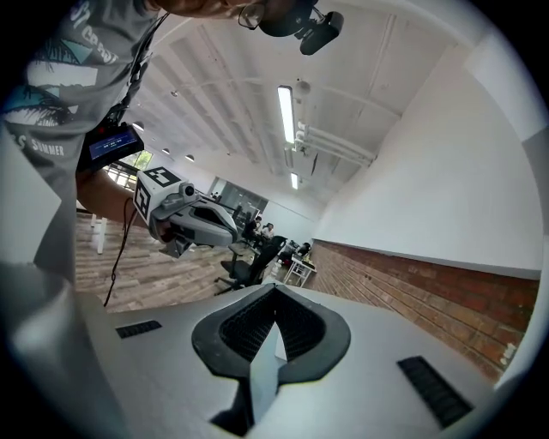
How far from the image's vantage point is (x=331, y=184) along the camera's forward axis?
12.027ft

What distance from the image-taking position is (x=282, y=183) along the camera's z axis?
481.0 centimetres

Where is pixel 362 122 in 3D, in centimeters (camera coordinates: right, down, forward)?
(123.8, -145.0, 139.2)

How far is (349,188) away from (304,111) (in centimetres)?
178.1

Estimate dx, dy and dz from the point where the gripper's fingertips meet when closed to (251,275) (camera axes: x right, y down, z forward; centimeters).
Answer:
(-30.7, 62.2, 146.0)

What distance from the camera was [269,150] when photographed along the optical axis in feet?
12.812

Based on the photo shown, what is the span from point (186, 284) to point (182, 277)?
0.475ft

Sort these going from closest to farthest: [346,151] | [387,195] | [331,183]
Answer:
[387,195] → [346,151] → [331,183]

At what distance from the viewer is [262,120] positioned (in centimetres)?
271.5

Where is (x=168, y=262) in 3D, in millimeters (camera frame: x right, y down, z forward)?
(-1620, 605, 1576)

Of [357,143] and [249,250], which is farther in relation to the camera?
[249,250]

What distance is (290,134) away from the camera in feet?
6.818

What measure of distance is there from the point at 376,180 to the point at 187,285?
274.3 cm

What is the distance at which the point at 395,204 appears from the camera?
78.1 centimetres

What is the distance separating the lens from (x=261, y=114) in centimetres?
252.1

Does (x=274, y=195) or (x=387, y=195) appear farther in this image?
(x=274, y=195)

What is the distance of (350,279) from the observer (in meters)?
1.206

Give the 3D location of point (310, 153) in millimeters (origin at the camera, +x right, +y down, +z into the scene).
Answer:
(700, -1417, 2415)

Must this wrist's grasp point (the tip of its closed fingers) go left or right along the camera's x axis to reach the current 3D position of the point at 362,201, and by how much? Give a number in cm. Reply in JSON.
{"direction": "right", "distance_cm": 114.8}

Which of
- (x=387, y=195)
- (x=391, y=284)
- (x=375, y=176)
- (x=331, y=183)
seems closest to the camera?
(x=391, y=284)

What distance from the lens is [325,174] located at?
341.4 centimetres

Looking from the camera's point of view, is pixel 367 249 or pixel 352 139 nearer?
pixel 367 249

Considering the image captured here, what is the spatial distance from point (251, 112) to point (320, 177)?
260.3 cm

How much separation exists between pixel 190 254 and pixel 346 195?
334.2 cm

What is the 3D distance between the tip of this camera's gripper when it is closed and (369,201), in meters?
1.641

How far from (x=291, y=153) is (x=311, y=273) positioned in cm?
275.1

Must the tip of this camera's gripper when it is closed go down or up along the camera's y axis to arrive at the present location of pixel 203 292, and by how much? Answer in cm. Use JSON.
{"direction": "down", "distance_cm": 88.5}
